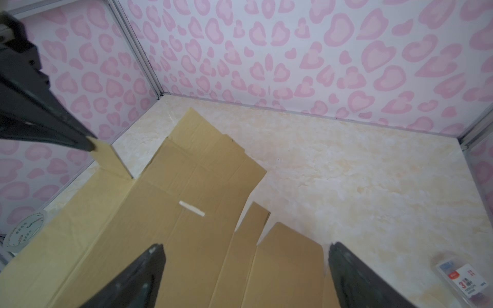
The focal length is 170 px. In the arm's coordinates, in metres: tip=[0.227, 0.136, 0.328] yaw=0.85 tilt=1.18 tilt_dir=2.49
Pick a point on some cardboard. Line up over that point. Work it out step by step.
Cardboard: at (122, 214)
Going straight down, the gripper lands at: (267, 296)
Offset right in the image ≈ -0.133 m
Offset up in the image ≈ 0.050 m
Image right, in the arm's axes = (cos(yaw), sin(yaw)) = (cos(0.85), sin(0.85)) = (0.660, 0.751)
Image up, in the arm's axes = (-sin(yaw), cos(yaw)) = (-0.751, 0.660)
Move = offset right × image right + offset up × image up = -0.133 × (0.660, 0.751) + 0.050 × (-0.751, 0.660) = (-0.125, -0.067) m
Target = tip + move = (0.227, 0.136) + (-0.125, -0.067) = (0.102, 0.069) m
Distance to move = √((-0.125)² + (-0.067)²) = 0.142 m
Lined up before moving (within 0.02 m)? 0.142 ≥ 0.02, so no
